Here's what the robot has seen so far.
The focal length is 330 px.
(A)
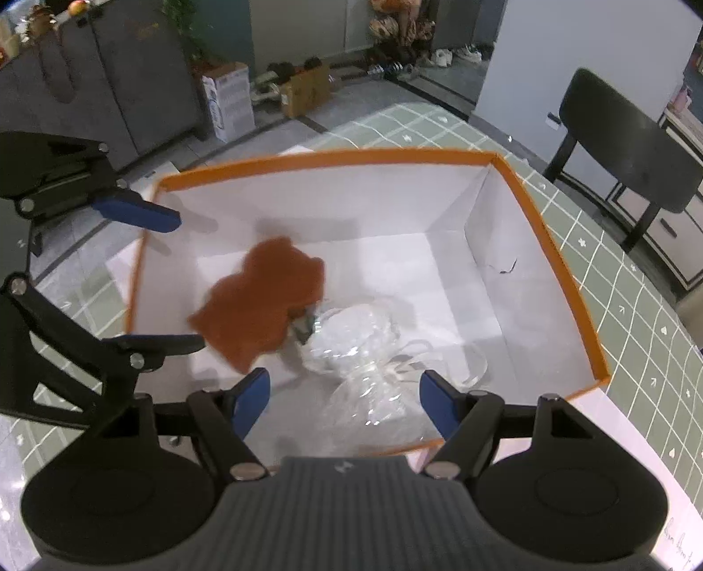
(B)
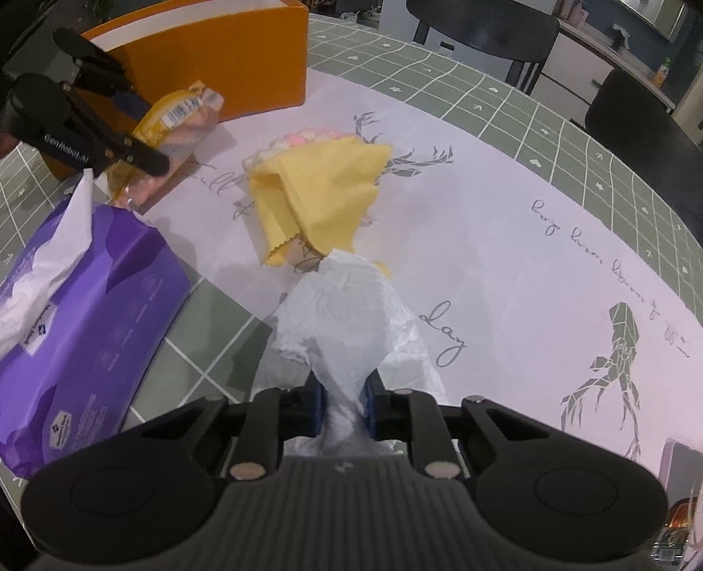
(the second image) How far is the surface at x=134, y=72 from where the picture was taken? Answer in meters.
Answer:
0.197m
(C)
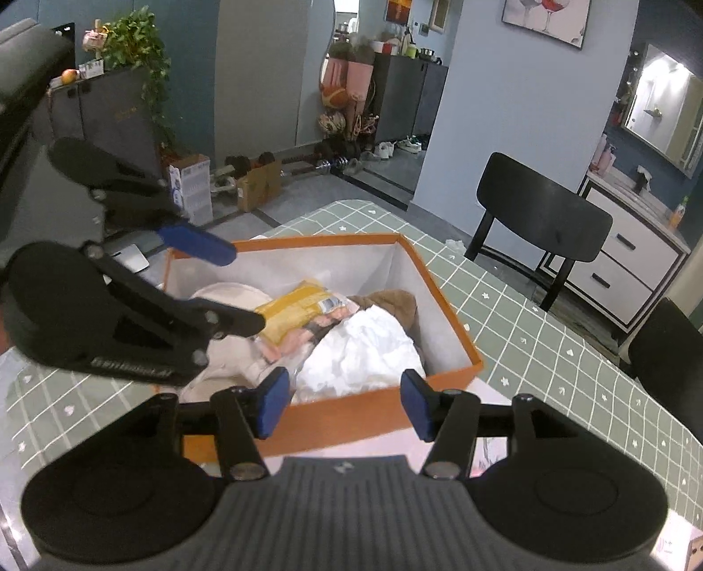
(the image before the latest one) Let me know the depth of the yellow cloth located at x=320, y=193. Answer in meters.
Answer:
0.201m
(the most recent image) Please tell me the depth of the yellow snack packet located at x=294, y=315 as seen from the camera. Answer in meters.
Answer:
0.342m
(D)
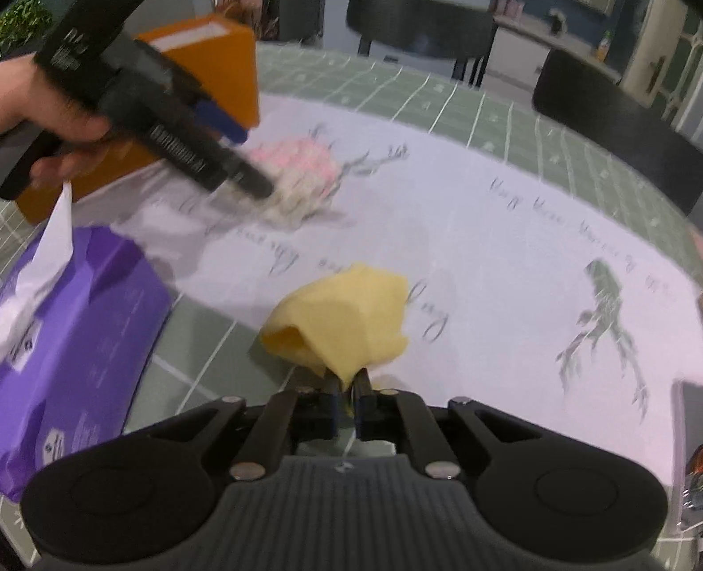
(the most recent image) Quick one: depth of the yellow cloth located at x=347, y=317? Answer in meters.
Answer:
0.137m
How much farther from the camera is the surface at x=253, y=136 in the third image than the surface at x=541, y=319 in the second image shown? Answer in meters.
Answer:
1.992m
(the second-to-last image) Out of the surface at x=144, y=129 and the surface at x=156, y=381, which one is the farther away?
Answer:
The surface at x=144, y=129
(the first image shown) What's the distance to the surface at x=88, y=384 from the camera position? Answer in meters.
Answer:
0.239m
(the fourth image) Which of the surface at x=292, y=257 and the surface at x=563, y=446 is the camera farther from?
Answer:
The surface at x=292, y=257
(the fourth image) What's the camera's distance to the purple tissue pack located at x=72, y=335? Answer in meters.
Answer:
0.103m
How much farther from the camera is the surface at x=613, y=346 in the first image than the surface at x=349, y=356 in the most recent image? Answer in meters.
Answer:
0.163m
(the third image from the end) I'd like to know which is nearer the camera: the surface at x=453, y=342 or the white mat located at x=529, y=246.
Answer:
The surface at x=453, y=342
